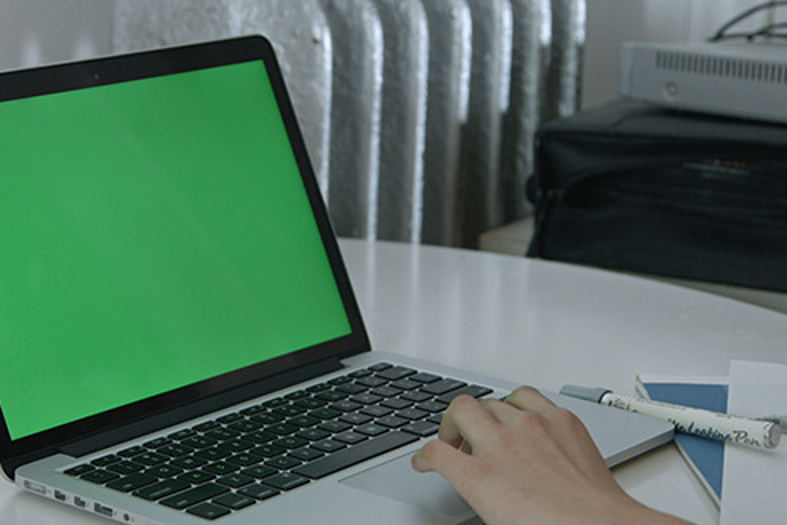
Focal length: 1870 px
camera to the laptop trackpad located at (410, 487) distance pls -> About 89.6 cm.
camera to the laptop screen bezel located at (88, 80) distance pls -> About 104.1 cm.
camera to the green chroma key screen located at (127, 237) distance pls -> About 103.1 cm.
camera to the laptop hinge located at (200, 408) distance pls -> About 100.0 cm.
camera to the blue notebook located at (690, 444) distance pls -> About 96.9 cm.
